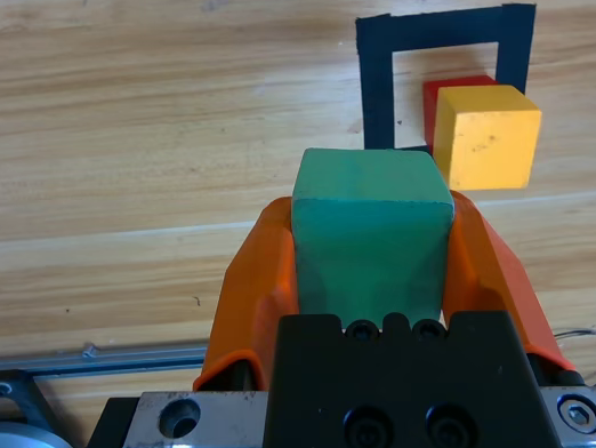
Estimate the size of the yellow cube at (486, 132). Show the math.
Actual size ~ 5.2 cm
Edge pixels: (486, 86), (486, 189)
Size in pixels = 189 - 86 = 103 px
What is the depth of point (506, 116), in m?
0.20
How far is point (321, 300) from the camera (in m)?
0.13
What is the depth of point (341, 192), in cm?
11.9
